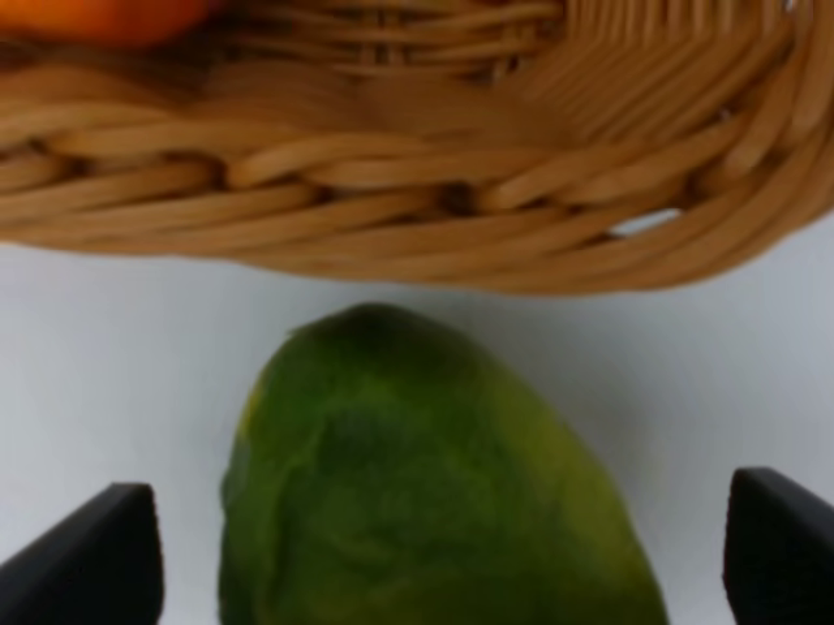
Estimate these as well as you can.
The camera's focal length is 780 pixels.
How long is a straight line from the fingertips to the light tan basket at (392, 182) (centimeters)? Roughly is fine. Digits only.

6

